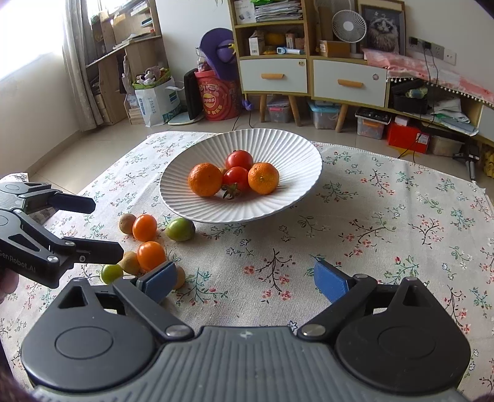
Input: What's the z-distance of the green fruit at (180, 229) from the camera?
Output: 0.245 meters
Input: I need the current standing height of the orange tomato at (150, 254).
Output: 0.026 meters
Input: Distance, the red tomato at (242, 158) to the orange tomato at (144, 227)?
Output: 0.153 meters
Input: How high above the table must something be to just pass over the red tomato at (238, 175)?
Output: 0.040 meters
